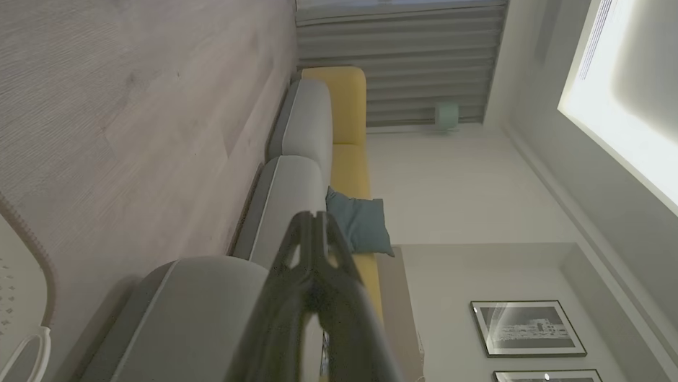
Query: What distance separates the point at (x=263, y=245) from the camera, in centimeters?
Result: 137 centimeters.
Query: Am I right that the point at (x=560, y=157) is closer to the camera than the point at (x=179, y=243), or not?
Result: No.
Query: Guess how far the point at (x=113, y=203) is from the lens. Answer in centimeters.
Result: 72 centimeters.
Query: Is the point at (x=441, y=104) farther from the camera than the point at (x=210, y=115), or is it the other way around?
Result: The point at (x=441, y=104).
